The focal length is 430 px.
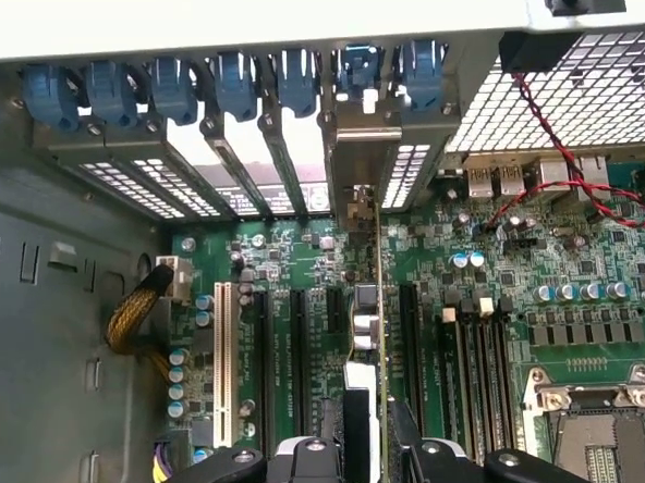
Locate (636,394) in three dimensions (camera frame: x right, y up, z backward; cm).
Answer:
(16.6, -8.1, -22.0)

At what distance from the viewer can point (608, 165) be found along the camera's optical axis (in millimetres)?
242

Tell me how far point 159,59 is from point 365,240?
5.87 inches

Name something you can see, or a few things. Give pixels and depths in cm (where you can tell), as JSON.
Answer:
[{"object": "gpu", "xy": [363, 312]}, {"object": "motherboard", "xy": [503, 279], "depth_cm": 24.1}, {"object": "blue clips", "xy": [299, 76], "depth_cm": 13.6}]

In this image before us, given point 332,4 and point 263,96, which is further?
point 263,96

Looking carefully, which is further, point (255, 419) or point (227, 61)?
point (255, 419)

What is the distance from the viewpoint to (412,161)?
0.174m

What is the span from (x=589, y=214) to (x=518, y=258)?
5.0cm

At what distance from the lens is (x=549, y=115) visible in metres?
0.185

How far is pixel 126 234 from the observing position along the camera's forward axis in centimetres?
21.9

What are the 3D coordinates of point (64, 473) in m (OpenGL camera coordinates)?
(-0.098, -0.089, -0.161)

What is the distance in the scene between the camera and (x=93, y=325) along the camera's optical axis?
186mm

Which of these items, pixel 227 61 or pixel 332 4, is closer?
pixel 332 4

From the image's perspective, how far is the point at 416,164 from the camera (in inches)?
7.02

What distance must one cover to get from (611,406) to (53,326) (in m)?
0.270

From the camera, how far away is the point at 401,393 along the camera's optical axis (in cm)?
23.2

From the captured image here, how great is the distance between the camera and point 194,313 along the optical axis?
0.805 feet

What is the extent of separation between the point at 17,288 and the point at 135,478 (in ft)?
0.400
